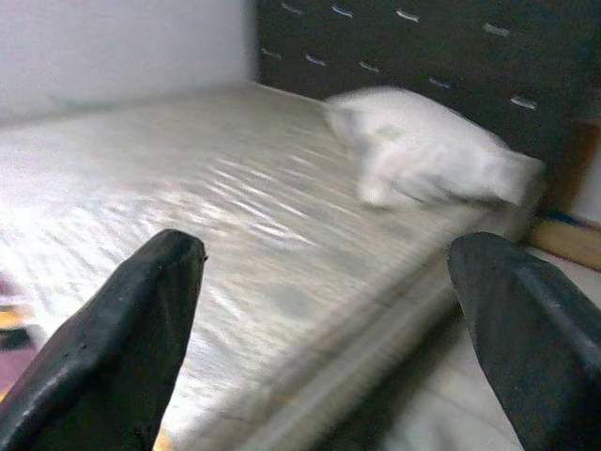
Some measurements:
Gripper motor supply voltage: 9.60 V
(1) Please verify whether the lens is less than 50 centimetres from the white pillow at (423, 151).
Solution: No
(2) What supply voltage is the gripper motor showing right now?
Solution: 9.60 V
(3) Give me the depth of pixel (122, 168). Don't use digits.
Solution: Ninety-seven centimetres
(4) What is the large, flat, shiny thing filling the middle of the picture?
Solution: It looks like a mattress with a shiny, plastic-like covering.
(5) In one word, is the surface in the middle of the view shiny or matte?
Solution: Shiny
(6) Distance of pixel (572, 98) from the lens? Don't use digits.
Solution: One hundred one centimetres
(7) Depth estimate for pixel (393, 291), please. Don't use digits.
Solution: Sixty-seven centimetres
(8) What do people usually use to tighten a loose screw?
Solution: A screwdriver
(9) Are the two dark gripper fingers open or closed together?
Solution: Open, spread apart
